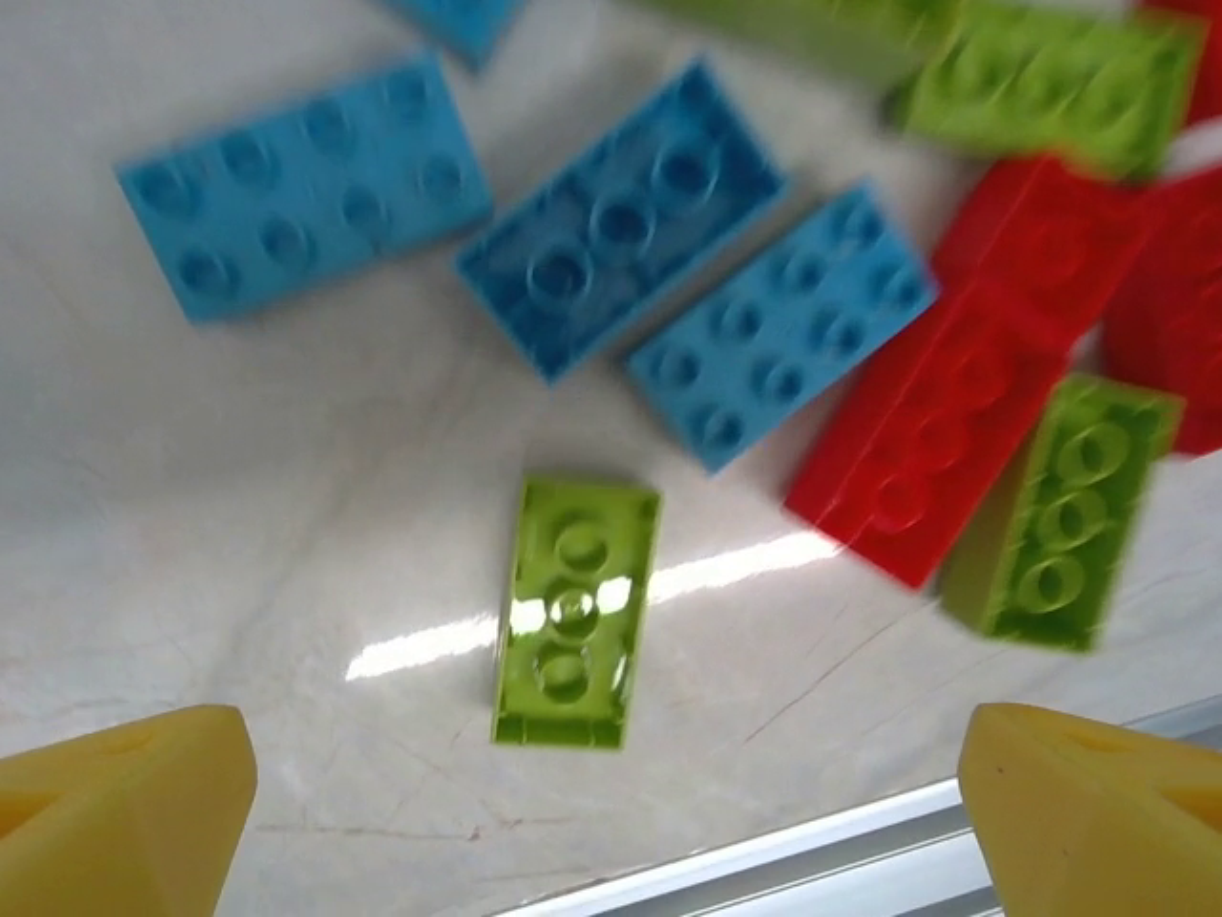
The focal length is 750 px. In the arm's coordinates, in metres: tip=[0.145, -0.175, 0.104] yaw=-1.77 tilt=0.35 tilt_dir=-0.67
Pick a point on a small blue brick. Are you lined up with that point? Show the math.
Small blue brick: pixel (646, 205)
Spot straight below the gripper: (545, 566)
Gap right in the image ≈ 0.020 m
Gap up in the image ≈ 0.077 m
Image right, in the arm's axes = (cos(yaw), sin(yaw)) = (cos(-1.77), sin(-1.77)) = (-0.198, -0.980)
Image up, in the arm's axes = (-sin(yaw), cos(yaw)) = (0.980, -0.198)
Move = gap right × image right + gap up × image up = 0.020 × (-0.198, -0.980) + 0.077 × (0.980, -0.198) = (0.071, -0.035) m
Goal = tip + move = (0.145, -0.175) + (0.071, -0.035) = (0.216, -0.210) m
Distance to move = √(0.071² + (-0.035)²) = 0.079 m
Lined up (within 0.02 m)? 0.079 ≥ 0.02, so no
